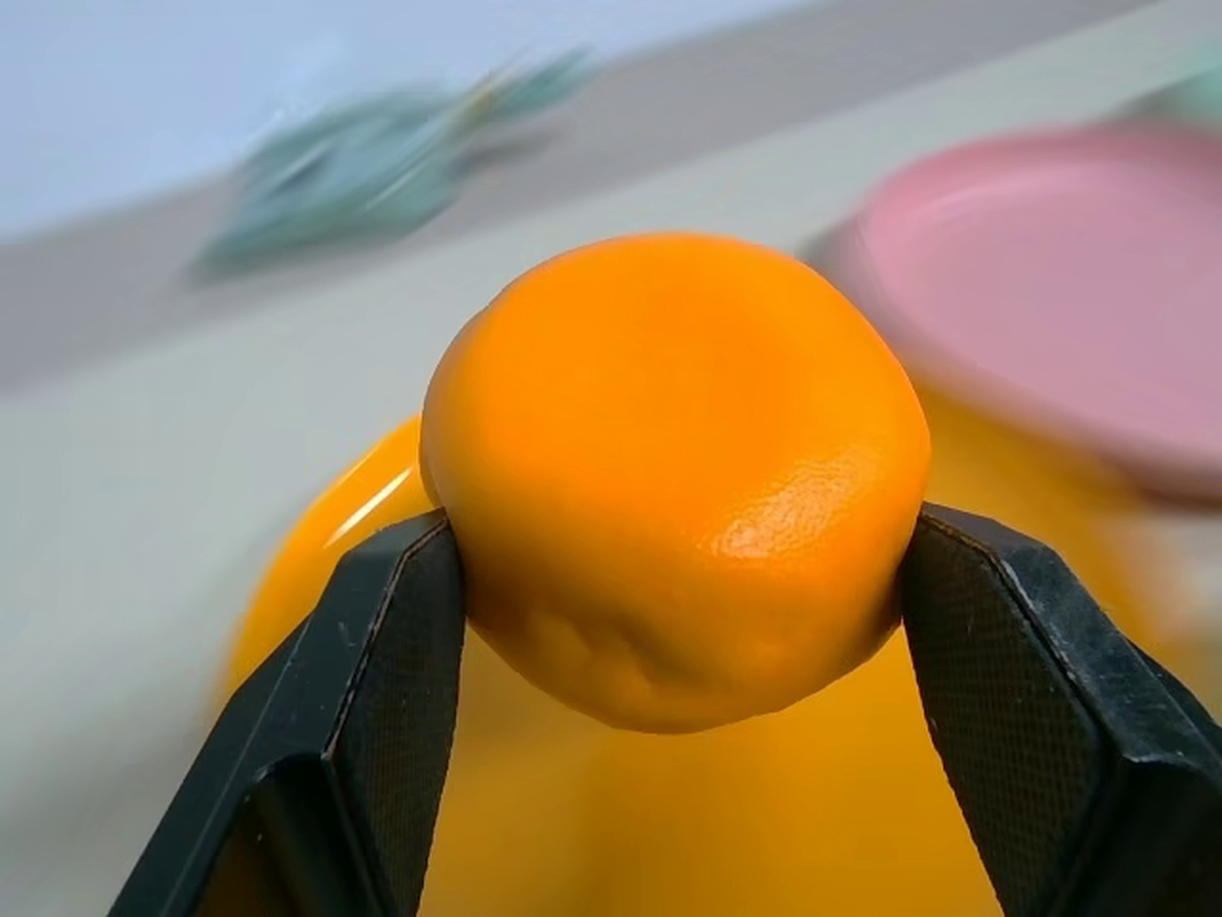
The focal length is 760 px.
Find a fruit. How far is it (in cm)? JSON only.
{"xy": [676, 440], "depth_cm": 8.6}
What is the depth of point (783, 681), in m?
0.084
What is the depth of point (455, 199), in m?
0.391
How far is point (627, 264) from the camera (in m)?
0.104
